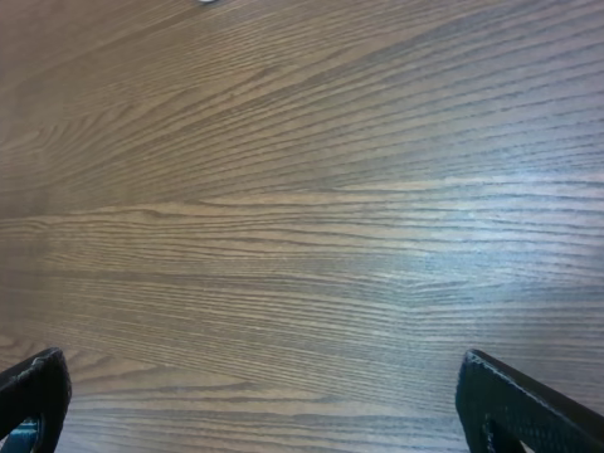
farther target (the spot at pixel column 53, row 108, the spot at pixel column 266, row 354) = the spot at pixel column 53, row 108
the spot at pixel column 335, row 257 depth (from camera) = 32.9 centimeters
Euclidean distance the spot at pixel column 335, row 257 to the spot at pixel column 215, row 147 = 16.3 centimeters
camera-to-spot at pixel column 33, row 312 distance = 48.8 centimeters
